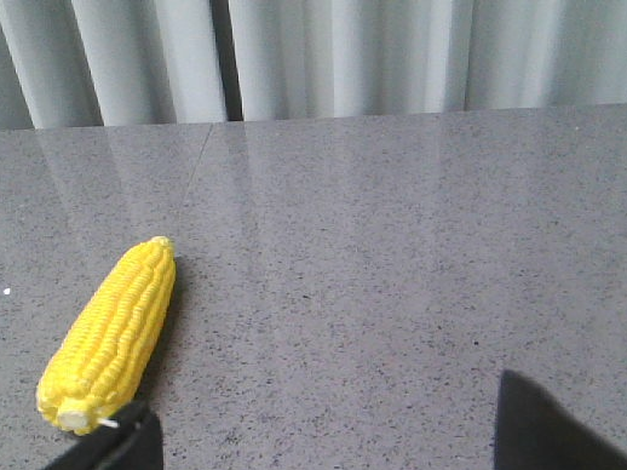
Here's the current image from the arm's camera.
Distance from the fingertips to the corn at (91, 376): twenty-four centimetres.
